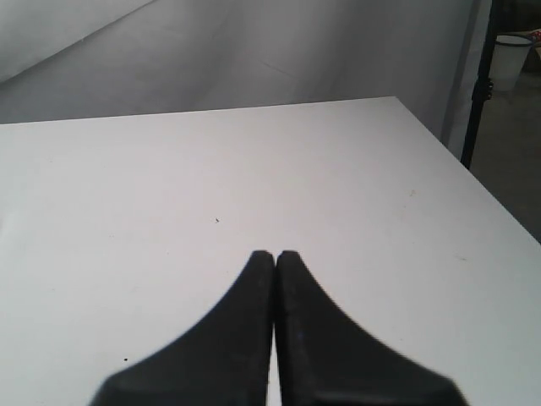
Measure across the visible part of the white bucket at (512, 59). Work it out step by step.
Physical size ≈ 33.7 cm
Edges: (504, 91), (515, 36)
Apparent size = √((515 − 504)² + (91 − 36)²) = 56 px
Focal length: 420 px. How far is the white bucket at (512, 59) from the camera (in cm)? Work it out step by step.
Depth = focal length × physical size / apparent size = 420 × 33.7 / 56 = 252.8 cm
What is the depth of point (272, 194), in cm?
46.9
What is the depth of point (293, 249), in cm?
39.5
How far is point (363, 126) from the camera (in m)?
0.61
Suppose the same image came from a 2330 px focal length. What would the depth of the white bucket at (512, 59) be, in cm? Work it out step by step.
Depth = focal length × physical size / apparent size = 2330 × 33.7 / 56 = 1402.2 cm
